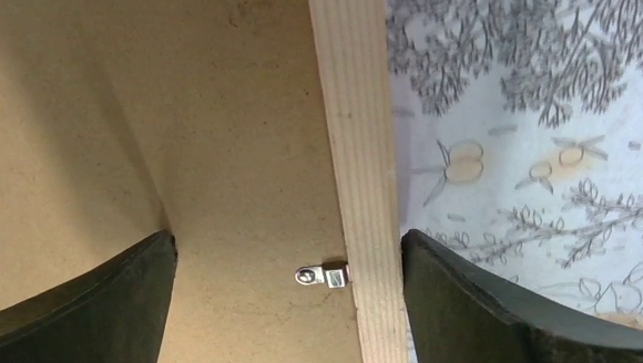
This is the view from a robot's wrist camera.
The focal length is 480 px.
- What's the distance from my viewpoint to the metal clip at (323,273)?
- 0.159 m
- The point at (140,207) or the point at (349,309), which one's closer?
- the point at (140,207)
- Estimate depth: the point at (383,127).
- 0.128 m
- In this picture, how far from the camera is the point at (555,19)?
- 0.121 m
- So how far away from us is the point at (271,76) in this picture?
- 0.122 m
